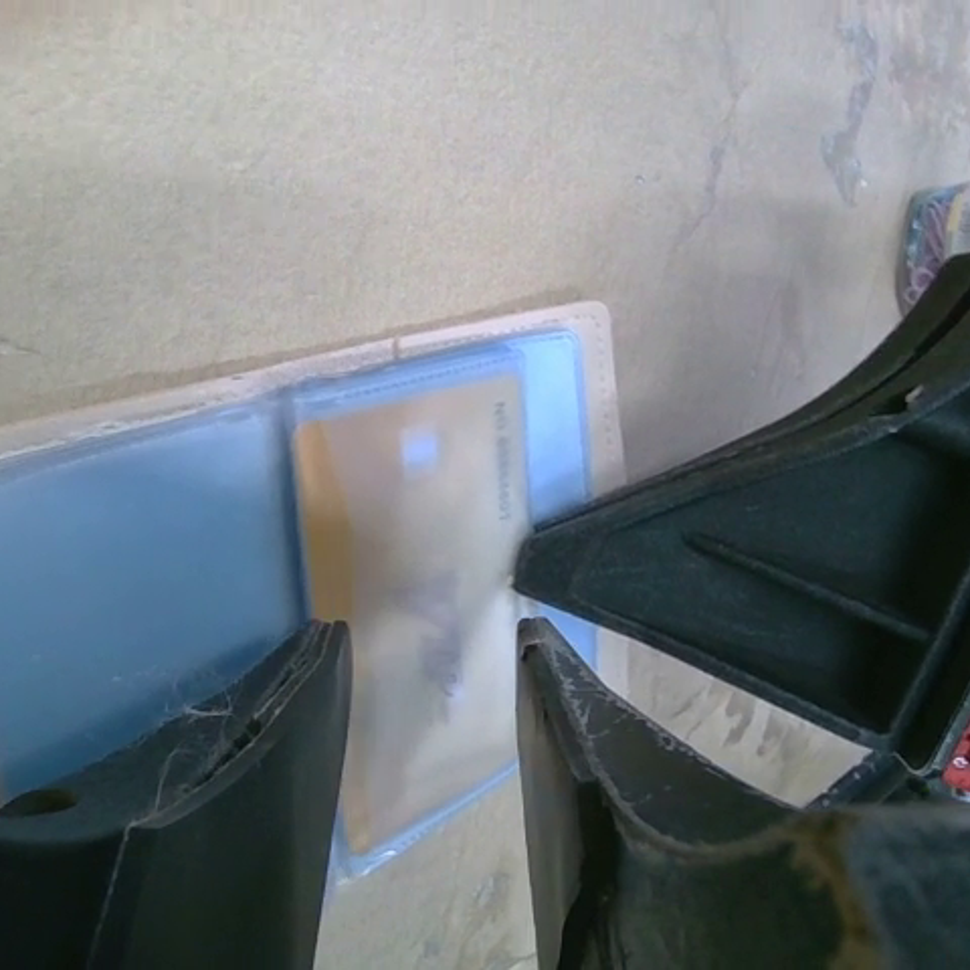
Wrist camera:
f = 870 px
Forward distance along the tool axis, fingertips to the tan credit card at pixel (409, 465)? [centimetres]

3.5

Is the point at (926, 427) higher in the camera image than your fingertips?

yes

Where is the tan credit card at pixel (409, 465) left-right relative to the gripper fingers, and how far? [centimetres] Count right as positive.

-0.5

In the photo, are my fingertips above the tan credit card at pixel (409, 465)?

no

